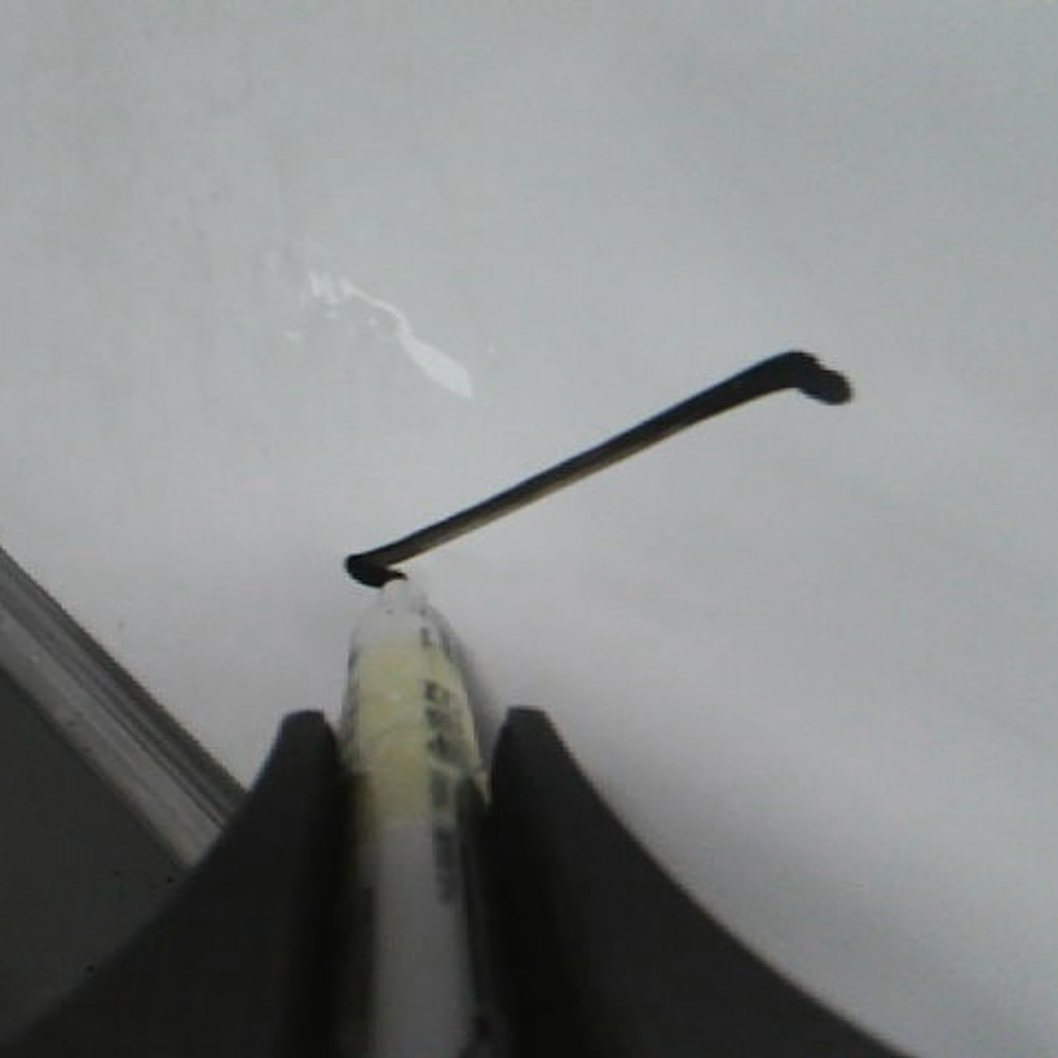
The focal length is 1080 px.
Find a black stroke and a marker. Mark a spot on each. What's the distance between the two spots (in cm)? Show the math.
Black stroke: pixel (591, 468), depth ≈ 16.9 cm
Marker: pixel (411, 730), depth ≈ 11.0 cm
Offset across the image ≈ 4.0 cm
Depth offset = 16.9 − 11.0 = 5.9 cm
Total distance = √(offset across the image² + depth offset²) = √(4.0² + 5.9²) = 7.1 cm
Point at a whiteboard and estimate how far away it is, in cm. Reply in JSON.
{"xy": [702, 179], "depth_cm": 15.9}
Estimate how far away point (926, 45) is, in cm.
14.4
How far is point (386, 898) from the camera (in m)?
0.09
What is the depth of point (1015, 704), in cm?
14.1
